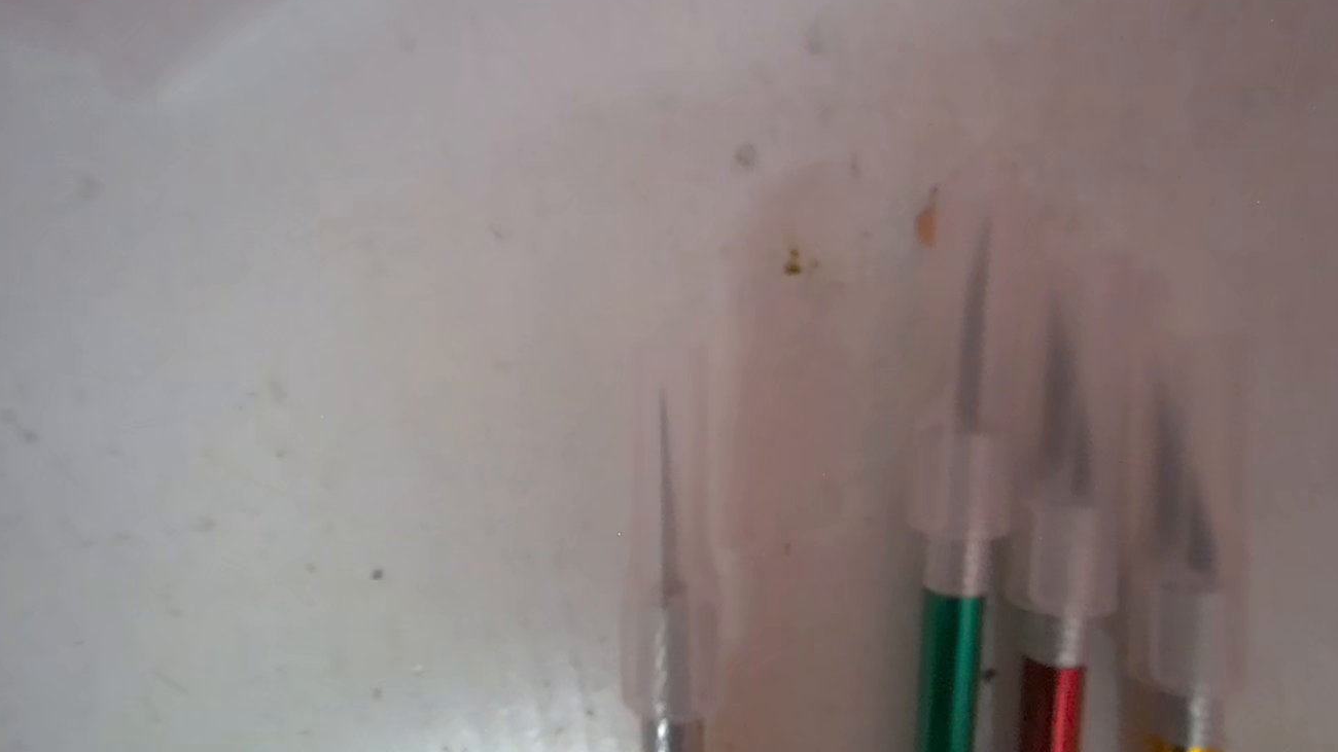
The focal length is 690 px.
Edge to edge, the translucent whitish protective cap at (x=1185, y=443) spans 1.6 centimeters.
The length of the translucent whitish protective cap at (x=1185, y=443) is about 4.5 centimeters.
